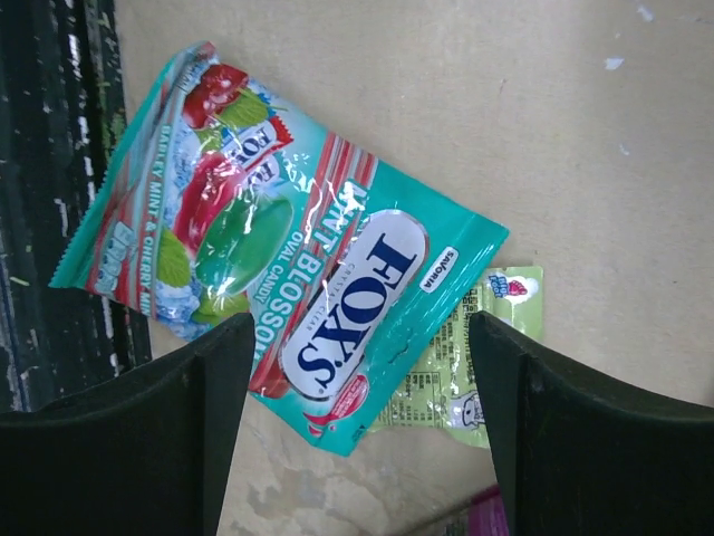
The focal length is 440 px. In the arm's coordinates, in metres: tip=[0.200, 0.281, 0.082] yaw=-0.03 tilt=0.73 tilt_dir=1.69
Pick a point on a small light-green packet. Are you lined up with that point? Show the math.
Small light-green packet: at (437, 396)
Going straight down, the gripper lands at: (374, 292)
Offset right in the picture ≈ 0.029 m
Offset up in the picture ≈ -0.053 m
Picture right, in the arm's axes = (cos(yaw), sin(yaw)) = (cos(-0.03), sin(-0.03)) = (1.000, -0.030)
Picture up, in the arm's axes = (-sin(yaw), cos(yaw)) = (0.030, 1.000)
Move = offset right · picture right + offset up · picture up = 0.029 · (1.000, -0.030) + (-0.053) · (0.030, 1.000) = (0.027, -0.054) m
Goal = tip + move = (0.200, 0.281) + (0.027, -0.054) = (0.227, 0.227) m
Distance to move = √(0.027² + (-0.054)²) = 0.060 m
Lined up (within 0.02 m)? 0.060 ≥ 0.02, so no
